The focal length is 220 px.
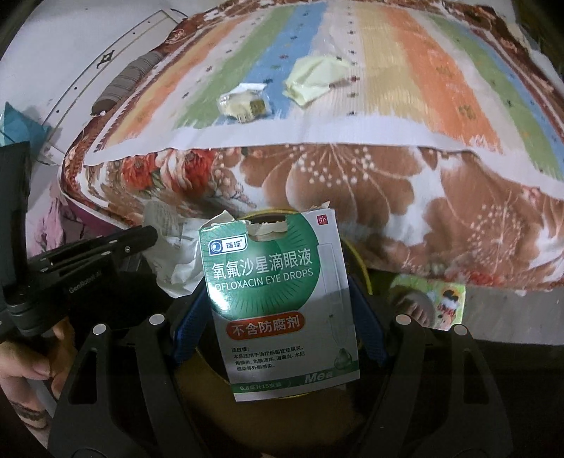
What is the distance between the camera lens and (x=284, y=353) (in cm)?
9.0

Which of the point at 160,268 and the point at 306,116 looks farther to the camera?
the point at 306,116

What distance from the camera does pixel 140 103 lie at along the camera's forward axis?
1.551 ft

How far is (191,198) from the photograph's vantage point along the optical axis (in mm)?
328

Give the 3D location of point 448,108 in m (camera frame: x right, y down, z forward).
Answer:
(0.250, -0.170, 0.213)

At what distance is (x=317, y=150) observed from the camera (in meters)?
0.23

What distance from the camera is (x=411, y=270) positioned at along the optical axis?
0.986 ft

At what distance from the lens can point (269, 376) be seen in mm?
87

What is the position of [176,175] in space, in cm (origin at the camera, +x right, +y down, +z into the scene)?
(-16.2, -7.4, 30.7)

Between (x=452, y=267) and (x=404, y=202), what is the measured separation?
0.551 ft

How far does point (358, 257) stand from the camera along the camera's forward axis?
23.3 cm

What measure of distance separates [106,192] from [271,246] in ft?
1.86

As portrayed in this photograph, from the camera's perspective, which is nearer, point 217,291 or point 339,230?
point 217,291

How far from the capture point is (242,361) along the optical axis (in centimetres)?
8.9

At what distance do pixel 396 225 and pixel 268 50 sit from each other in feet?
1.53

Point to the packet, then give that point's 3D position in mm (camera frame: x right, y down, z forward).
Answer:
(243,104), at (-48, -156, 253)

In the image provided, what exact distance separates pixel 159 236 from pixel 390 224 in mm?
245

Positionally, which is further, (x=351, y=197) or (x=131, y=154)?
(x=131, y=154)
